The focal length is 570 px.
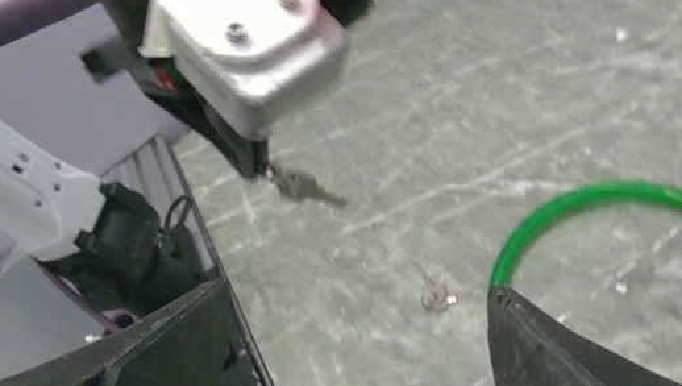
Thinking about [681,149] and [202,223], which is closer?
[681,149]

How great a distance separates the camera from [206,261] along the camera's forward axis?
1.948 feet

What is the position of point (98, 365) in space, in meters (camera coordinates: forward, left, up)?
(0.090, 0.038, -0.027)

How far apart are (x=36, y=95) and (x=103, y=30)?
0.110m

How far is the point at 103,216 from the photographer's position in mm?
465

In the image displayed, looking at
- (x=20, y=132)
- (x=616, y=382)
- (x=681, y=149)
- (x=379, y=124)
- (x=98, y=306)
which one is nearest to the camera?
(x=616, y=382)

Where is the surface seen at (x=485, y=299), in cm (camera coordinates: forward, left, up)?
(42.4, -11.0, -8.1)

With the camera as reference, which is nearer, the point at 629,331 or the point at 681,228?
the point at 629,331

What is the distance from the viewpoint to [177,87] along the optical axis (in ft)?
0.716

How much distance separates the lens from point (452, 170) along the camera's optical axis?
1.687ft

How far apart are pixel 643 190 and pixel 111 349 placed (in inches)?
16.05

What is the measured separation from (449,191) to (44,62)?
1.611ft

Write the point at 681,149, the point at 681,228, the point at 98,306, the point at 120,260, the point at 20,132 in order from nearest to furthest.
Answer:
the point at 681,228, the point at 681,149, the point at 120,260, the point at 98,306, the point at 20,132

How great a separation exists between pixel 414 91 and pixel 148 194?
34.9cm

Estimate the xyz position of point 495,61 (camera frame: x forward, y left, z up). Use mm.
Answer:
(575, -157, 132)

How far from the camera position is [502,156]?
499mm

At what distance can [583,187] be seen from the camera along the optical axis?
1.442 feet

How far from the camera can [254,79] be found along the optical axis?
16.7 centimetres

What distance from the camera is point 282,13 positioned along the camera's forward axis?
0.561 ft

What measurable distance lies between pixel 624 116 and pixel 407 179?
0.194 meters

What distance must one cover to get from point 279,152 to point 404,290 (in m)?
0.253

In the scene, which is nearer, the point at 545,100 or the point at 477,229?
the point at 477,229

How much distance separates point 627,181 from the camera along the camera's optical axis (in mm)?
426
